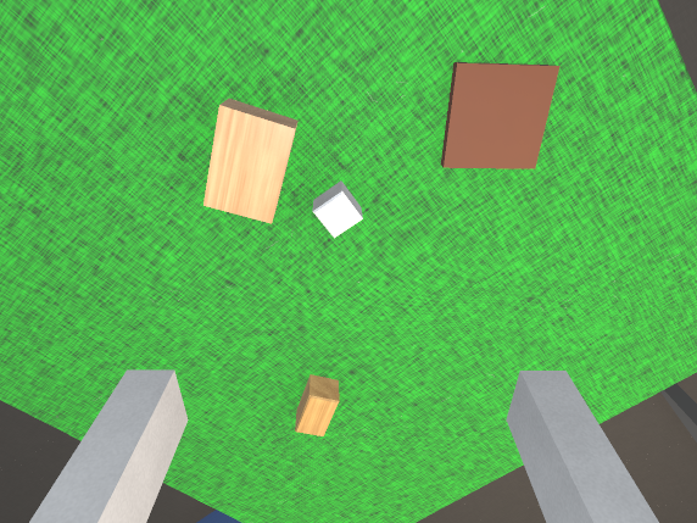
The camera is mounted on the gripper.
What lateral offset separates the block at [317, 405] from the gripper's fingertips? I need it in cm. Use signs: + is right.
-3
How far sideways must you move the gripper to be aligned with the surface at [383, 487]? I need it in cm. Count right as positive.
+4
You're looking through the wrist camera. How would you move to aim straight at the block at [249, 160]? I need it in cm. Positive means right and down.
[-7, -2]
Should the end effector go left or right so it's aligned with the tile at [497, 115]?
right
